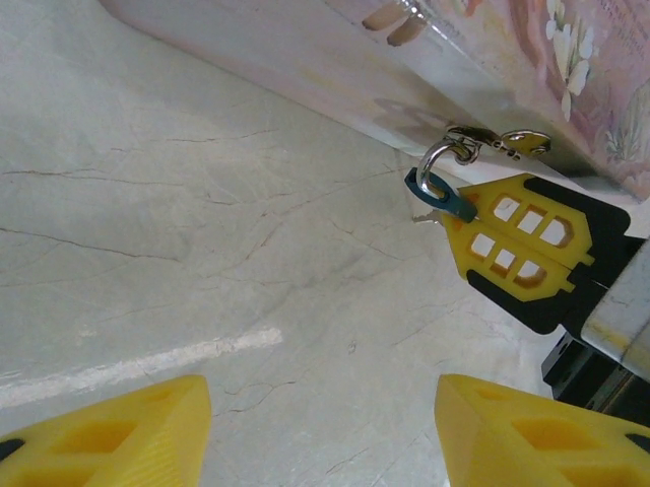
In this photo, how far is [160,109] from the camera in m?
0.131

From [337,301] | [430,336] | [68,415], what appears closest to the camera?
[68,415]

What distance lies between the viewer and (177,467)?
0.074m

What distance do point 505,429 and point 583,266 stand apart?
0.331ft

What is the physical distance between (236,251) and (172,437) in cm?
9.2

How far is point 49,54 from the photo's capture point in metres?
0.111

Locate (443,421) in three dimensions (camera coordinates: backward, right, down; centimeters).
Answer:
(-8.9, 2.8, 4.0)

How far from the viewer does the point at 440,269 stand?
246 mm

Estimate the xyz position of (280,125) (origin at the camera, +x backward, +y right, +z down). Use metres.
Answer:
(-0.160, -0.015, -0.048)

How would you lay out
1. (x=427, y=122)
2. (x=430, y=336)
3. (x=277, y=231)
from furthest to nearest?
(x=430, y=336), (x=277, y=231), (x=427, y=122)

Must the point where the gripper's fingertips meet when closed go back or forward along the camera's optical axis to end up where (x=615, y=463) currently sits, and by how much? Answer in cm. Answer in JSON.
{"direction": "back", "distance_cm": 3.6}

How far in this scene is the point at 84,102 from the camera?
0.118 meters

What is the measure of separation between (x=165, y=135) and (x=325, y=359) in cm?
12.7

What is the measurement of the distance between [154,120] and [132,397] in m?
0.090

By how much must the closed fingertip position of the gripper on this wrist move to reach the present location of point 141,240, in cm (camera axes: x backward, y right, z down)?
(-4.2, -6.1, -3.6)

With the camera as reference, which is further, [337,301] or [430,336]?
[430,336]

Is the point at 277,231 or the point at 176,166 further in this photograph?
the point at 277,231

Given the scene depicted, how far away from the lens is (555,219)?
152 mm

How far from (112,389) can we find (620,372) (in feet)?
0.586

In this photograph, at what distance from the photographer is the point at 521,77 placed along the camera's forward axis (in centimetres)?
10.4

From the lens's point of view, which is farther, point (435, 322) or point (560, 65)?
point (435, 322)

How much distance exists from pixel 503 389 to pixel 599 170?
4.63 inches

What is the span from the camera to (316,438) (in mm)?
204

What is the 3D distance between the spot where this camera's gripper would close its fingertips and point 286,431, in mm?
113

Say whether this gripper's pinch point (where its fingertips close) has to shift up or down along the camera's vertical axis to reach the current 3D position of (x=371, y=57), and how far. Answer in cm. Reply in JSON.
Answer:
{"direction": "up", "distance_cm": 8.2}

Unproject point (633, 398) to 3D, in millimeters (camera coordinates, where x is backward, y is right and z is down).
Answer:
(-131, 105, 51)

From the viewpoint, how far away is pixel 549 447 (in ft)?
0.235
